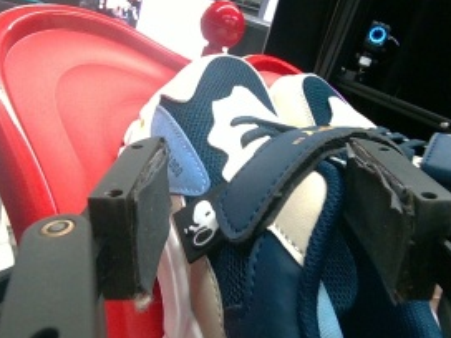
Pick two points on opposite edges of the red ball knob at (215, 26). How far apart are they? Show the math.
Actual span ≈ 3.2 cm
Edges: (200, 29), (245, 22)
Apparent span = √((245 - 200)² + (29 - 22)²) = 46 px
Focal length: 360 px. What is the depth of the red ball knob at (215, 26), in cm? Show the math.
Distance = focal length × actual span / apparent span = 360 × 3.2 / 46 = 25.0 cm
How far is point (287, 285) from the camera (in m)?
0.11
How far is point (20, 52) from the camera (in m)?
0.18
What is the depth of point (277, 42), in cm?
143.8
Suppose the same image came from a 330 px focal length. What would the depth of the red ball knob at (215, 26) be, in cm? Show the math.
Distance = focal length × actual span / apparent span = 330 × 3.2 / 46 = 23.0 cm
